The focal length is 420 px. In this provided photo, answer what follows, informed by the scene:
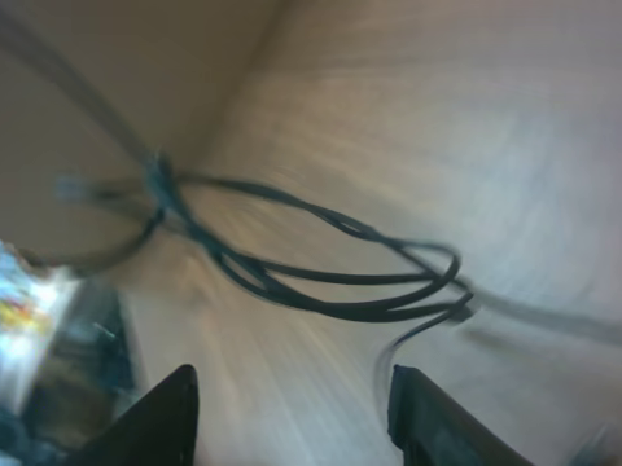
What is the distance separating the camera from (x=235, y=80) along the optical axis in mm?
801

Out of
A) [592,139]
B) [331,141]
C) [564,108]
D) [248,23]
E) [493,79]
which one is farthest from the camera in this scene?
[248,23]

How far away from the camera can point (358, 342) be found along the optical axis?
0.345 meters

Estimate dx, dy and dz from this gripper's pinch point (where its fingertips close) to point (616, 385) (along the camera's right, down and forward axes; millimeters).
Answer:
(157, 42, 120)

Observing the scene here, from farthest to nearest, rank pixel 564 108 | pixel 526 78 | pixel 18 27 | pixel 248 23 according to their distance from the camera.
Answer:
pixel 248 23
pixel 18 27
pixel 526 78
pixel 564 108

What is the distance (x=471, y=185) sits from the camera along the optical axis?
32.6 centimetres

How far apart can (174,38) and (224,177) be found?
0.280 metres

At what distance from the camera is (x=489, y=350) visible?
26.7cm

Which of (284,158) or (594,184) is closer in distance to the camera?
(594,184)

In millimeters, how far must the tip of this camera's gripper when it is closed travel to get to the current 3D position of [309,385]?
289

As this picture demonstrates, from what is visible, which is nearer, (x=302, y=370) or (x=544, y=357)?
(x=544, y=357)

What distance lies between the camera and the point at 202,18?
0.738 meters

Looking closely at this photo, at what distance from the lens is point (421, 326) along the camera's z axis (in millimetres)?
309

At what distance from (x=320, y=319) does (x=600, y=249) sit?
22.5cm

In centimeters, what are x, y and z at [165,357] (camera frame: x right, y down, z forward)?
(-20.5, 17.6, 58.4)

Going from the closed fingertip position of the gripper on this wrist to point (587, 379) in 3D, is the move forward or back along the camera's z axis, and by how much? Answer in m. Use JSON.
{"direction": "forward", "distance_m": 0.129}

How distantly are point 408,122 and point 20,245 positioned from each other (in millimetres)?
732

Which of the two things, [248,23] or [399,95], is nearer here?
[399,95]

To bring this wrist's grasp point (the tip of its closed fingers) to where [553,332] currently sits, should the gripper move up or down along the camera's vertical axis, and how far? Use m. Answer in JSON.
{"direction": "down", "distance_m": 0.023}

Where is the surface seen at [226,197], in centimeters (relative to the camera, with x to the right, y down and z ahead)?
(-13.0, -5.5, 64.1)

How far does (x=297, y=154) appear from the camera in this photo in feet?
1.753

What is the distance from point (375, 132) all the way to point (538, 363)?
0.272 metres

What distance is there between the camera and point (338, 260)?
1.315ft

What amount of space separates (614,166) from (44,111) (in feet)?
2.547

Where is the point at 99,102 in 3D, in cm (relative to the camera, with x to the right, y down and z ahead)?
(-36.7, -22.6, 71.5)

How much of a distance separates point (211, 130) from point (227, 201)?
23.9cm

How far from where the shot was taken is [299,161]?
52.4 cm
